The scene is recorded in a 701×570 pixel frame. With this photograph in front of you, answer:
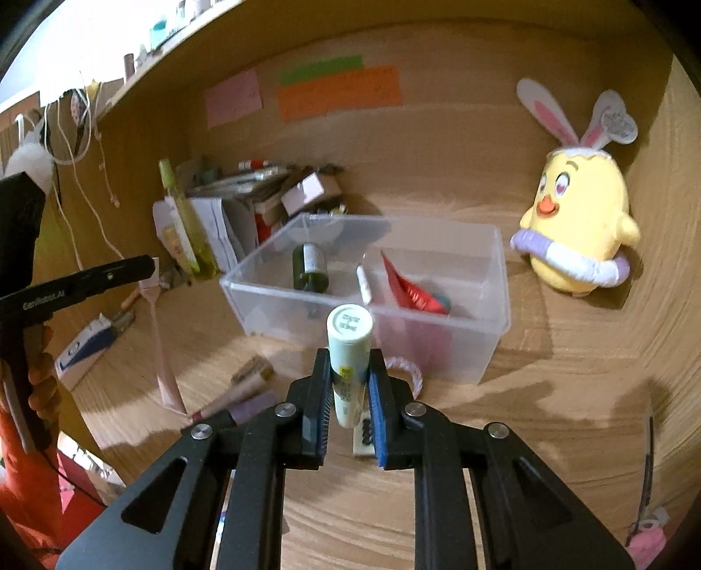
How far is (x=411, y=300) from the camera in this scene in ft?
0.745

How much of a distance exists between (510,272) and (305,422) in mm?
342

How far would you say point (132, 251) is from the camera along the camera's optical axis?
1.328 feet

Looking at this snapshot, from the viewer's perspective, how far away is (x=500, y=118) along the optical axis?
0.275 m

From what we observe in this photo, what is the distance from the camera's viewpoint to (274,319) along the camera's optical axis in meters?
0.261

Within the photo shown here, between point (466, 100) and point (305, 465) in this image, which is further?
point (466, 100)

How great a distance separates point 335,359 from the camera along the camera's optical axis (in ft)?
0.329

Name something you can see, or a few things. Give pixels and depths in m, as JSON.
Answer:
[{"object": "pale green tube", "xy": [348, 347], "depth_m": 0.092}, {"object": "bin", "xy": [499, 280], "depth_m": 0.204}]

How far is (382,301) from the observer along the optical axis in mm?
311

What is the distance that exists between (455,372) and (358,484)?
0.383ft

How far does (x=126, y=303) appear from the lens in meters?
0.401

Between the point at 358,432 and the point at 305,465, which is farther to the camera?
the point at 358,432

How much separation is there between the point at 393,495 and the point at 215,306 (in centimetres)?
33.3

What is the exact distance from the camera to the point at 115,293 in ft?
1.245

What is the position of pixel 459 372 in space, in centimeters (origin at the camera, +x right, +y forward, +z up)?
(9.3, 20.1, -6.6)

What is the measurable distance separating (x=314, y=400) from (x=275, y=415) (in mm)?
15

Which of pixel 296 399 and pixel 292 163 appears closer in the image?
pixel 296 399

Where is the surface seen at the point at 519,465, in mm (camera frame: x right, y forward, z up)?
(48, 51, -48)
